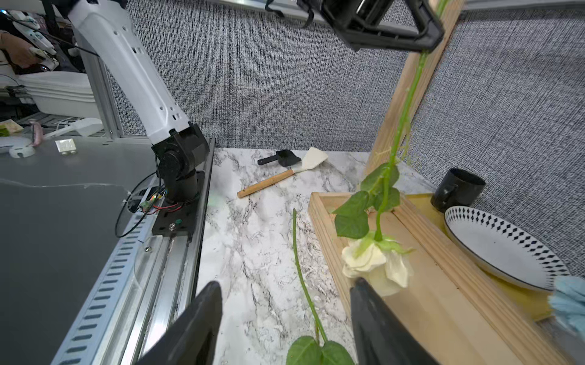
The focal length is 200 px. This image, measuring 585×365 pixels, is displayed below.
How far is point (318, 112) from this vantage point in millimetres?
769

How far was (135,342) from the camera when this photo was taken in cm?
24.9

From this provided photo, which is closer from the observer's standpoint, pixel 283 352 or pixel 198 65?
pixel 283 352

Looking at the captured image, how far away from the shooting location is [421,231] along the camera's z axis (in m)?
0.439

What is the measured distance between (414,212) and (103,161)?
78.7cm

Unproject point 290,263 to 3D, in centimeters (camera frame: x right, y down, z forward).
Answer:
(0.8, 14.5, 36.9)

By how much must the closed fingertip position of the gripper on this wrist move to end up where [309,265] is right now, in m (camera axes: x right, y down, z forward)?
(0.043, 0.099, 0.276)

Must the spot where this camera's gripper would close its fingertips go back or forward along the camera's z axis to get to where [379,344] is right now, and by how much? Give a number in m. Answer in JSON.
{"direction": "back", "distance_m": 0.023}

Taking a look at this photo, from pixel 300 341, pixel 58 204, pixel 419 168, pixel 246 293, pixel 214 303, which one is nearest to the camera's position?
pixel 214 303

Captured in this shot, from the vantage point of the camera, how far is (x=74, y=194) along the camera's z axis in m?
0.431

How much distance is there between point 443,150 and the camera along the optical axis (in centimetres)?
71.1

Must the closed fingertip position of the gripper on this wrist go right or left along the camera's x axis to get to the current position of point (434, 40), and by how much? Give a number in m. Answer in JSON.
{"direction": "right", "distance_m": 0.128}

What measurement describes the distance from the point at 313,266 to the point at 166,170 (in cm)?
32.2

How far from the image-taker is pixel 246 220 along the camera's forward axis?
1.444 ft

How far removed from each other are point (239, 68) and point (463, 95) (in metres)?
0.717

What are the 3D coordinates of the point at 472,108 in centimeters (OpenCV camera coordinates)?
(57.4, -19.8, 62.6)

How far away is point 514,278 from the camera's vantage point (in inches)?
13.92

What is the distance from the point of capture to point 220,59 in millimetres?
625

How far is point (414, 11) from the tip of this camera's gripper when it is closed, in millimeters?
234

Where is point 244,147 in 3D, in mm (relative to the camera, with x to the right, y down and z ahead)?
(-157, -108, 786)

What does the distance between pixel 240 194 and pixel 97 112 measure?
24.36 inches

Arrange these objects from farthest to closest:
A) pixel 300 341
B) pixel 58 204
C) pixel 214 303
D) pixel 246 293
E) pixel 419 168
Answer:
pixel 419 168, pixel 58 204, pixel 246 293, pixel 300 341, pixel 214 303

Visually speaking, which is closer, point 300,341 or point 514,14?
point 300,341

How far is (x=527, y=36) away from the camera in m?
0.506

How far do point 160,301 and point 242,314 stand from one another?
0.118 m

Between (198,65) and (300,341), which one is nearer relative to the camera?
(300,341)

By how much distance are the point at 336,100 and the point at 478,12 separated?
0.455 metres
